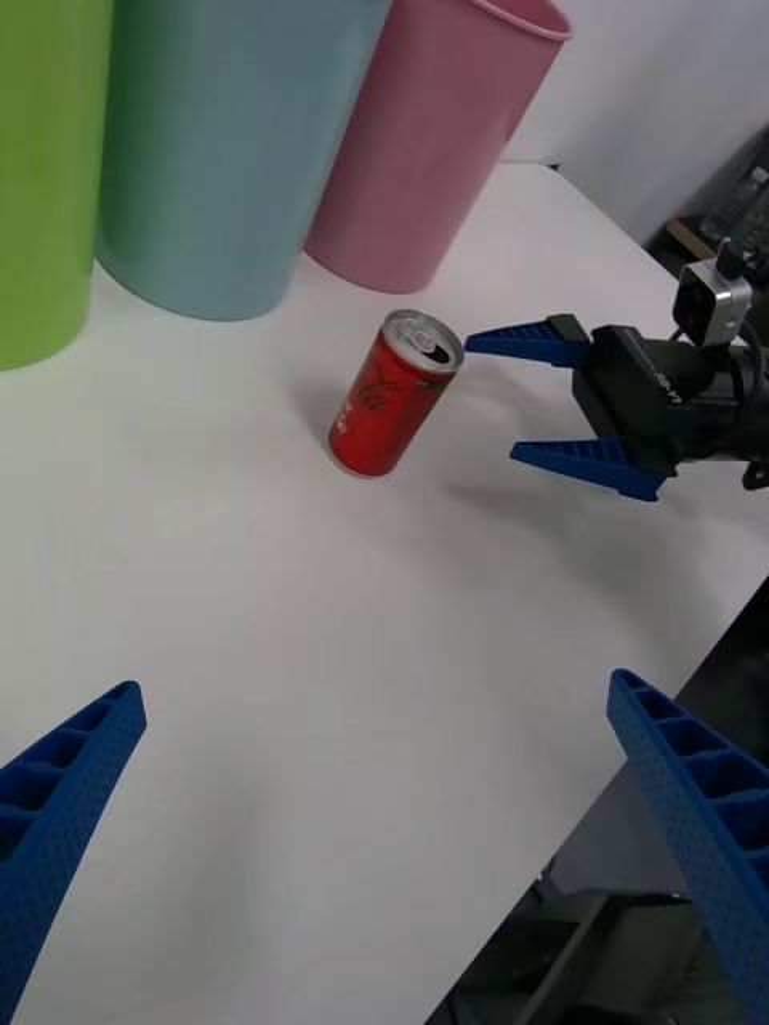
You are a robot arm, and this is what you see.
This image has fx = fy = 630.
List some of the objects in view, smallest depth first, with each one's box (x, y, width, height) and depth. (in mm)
- green bin: [0, 0, 112, 368], 262 mm
- light blue bin: [98, 0, 293, 320], 349 mm
- red soda can: [328, 309, 137, 168], 355 mm
- pink bin: [306, 0, 266, 293], 431 mm
- clear plastic bottle: [700, 167, 69, 75], 1435 mm

